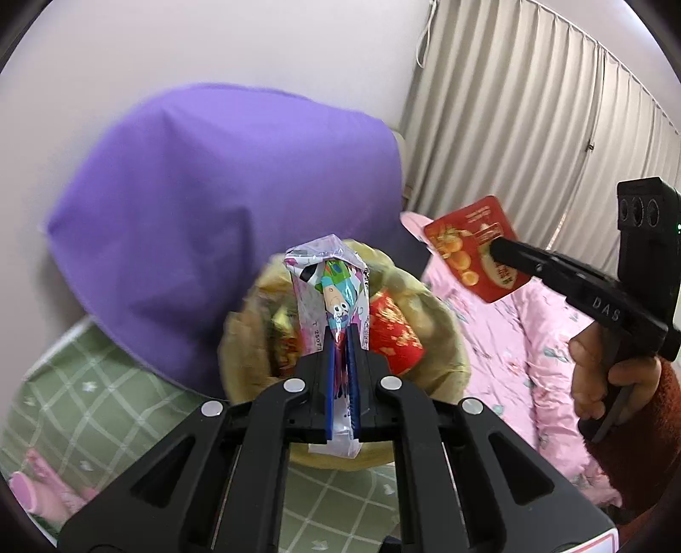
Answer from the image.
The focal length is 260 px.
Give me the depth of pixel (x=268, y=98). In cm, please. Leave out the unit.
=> 28.3
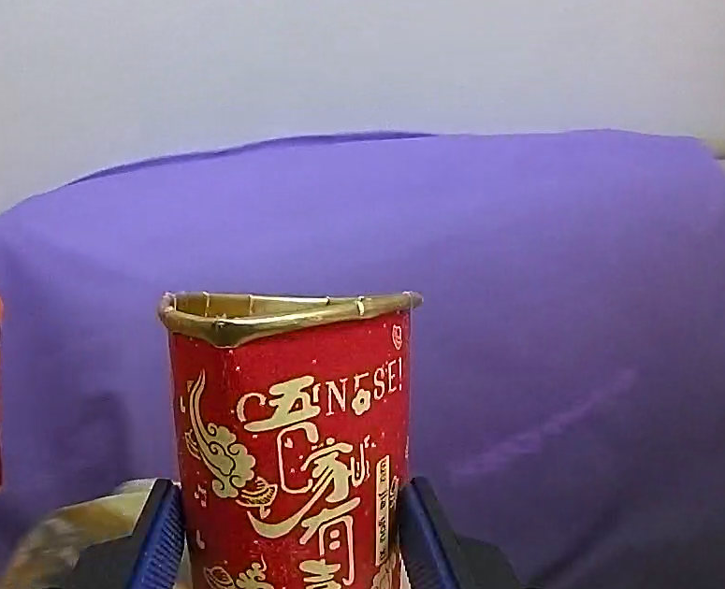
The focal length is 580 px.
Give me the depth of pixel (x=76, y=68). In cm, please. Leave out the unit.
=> 37.0
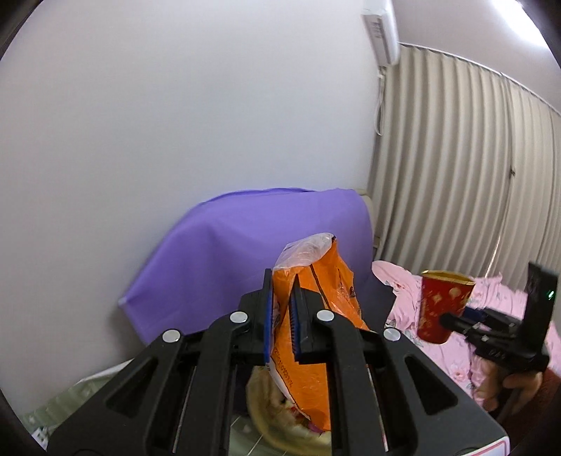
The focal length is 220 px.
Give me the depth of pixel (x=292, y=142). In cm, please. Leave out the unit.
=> 45.8
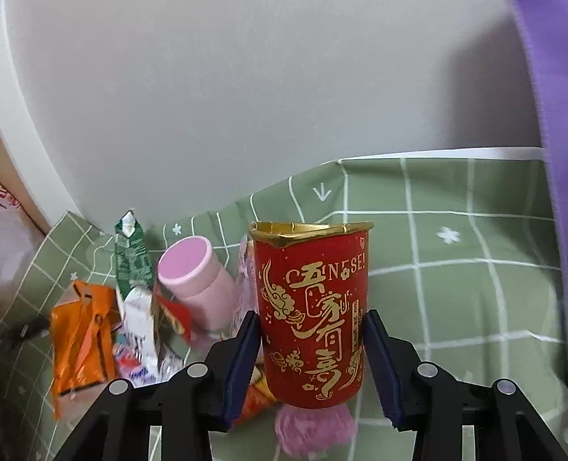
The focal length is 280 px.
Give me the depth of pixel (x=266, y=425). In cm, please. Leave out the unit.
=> 14.1
